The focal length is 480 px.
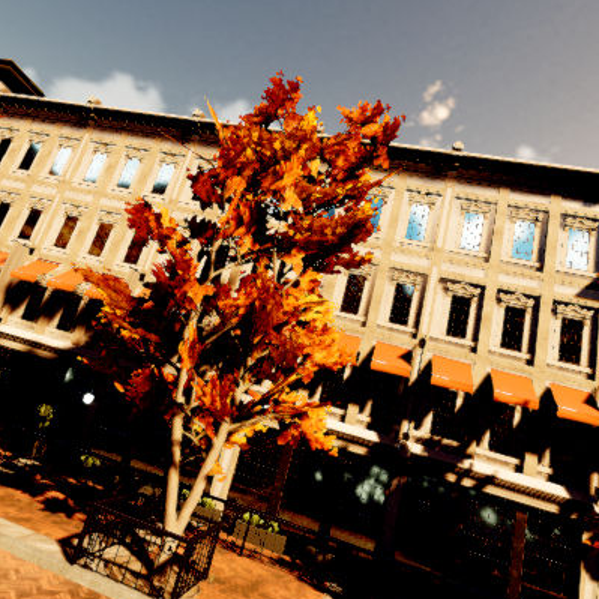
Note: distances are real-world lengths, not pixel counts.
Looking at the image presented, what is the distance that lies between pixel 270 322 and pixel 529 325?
9567mm

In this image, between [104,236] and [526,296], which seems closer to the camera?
[526,296]

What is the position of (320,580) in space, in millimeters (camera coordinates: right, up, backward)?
(464, -6596, -12287)

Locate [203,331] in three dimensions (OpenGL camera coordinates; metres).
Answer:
(-3.36, -1.03, -16.75)

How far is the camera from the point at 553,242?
15788 mm

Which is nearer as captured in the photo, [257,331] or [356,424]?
[257,331]

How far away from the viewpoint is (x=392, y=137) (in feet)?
35.2

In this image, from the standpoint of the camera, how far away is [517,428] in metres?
14.7

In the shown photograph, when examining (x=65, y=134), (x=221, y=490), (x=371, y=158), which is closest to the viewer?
(x=371, y=158)

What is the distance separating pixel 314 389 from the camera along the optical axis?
1573 cm

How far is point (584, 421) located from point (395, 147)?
33.0 feet

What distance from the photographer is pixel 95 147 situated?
767 inches

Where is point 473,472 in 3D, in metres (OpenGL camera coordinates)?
(4.78, -4.69, -14.18)

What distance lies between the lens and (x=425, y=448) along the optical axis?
14.6 meters

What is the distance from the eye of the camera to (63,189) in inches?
747

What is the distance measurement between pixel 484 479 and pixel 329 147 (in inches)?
395

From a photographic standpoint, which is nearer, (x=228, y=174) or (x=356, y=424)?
(x=228, y=174)

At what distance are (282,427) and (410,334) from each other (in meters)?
7.19

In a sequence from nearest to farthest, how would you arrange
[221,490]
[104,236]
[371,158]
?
[371,158] → [221,490] → [104,236]

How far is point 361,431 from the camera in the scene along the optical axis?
14.9 metres

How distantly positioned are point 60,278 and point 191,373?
1046 cm

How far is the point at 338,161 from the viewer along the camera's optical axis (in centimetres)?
1101

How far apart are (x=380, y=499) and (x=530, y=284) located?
26.2 ft
